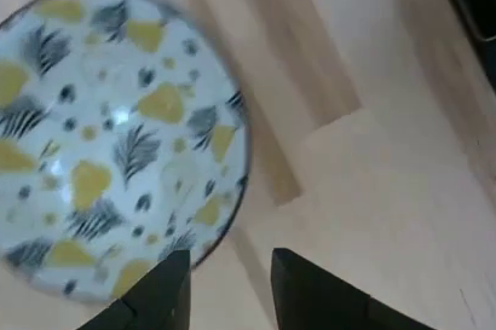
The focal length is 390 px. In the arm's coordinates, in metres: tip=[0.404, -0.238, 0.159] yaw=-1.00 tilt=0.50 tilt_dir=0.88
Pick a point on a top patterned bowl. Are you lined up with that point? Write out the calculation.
Top patterned bowl: at (101, 142)
Going straight down, the gripper lands at: (249, 260)
Gap right in the picture ≈ -0.074 m
Gap up in the picture ≈ 0.061 m
Picture right, in the arm's axes = (cos(yaw), sin(yaw)) = (cos(-1.00), sin(-1.00)) = (0.540, -0.841)
Picture up, in the arm's axes = (-sin(yaw), cos(yaw)) = (0.841, 0.540)
Move = gap right * picture right + gap up * picture up = -0.074 * (0.540, -0.841) + 0.061 * (0.841, 0.540) = (0.011, 0.095) m
Goal = tip + move = (0.404, -0.238) + (0.011, 0.095) = (0.415, -0.143) m
Distance to move = sqrt(0.011^2 + 0.095^2) = 0.096 m
Lined up (within 0.02 m)? 0.096 >= 0.02, so no
